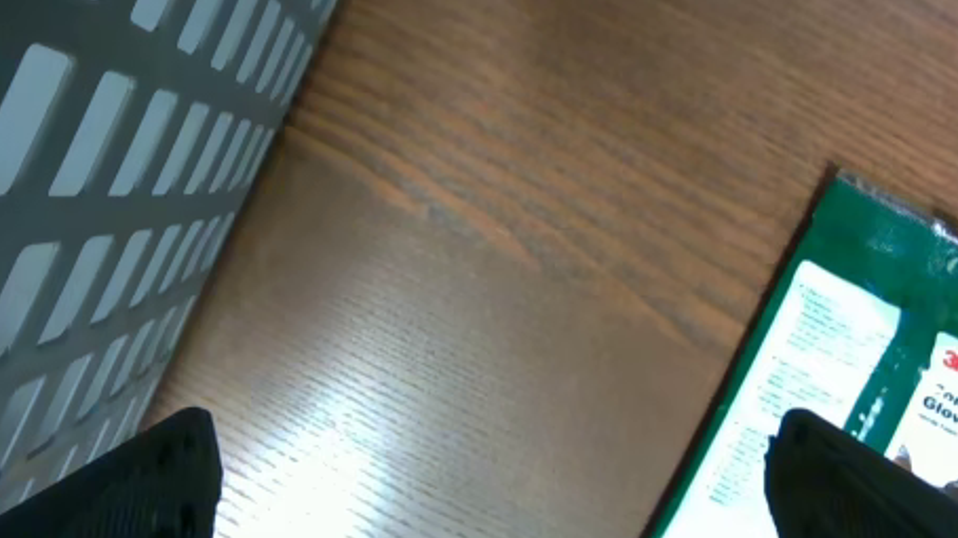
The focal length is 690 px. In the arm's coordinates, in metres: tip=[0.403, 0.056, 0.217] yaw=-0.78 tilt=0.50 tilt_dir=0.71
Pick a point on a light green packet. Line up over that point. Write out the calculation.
Light green packet: pixel (916, 338)
Spot straight below the gripper: (470, 295)
Offset right in the picture ≈ 0.206 m
Offset up in the picture ≈ -0.017 m
Picture right, in the arm's axes = (cos(yaw), sin(yaw)) = (cos(-0.78), sin(-0.78)) = (0.711, -0.703)
Picture up, in the arm's axes = (-sin(yaw), cos(yaw)) = (0.703, 0.711)
Move = offset right * picture right + offset up * picture up = 0.206 * (0.711, -0.703) + (-0.017) * (0.703, 0.711) = (0.135, -0.157) m
New position = tip + move = (0.403, 0.056) + (0.135, -0.157) = (0.538, -0.101) m
Length of the move = sqrt(0.135^2 + (-0.157)^2) = 0.207 m
Lined up already (within 0.02 m)? 0.207 >= 0.02, so no
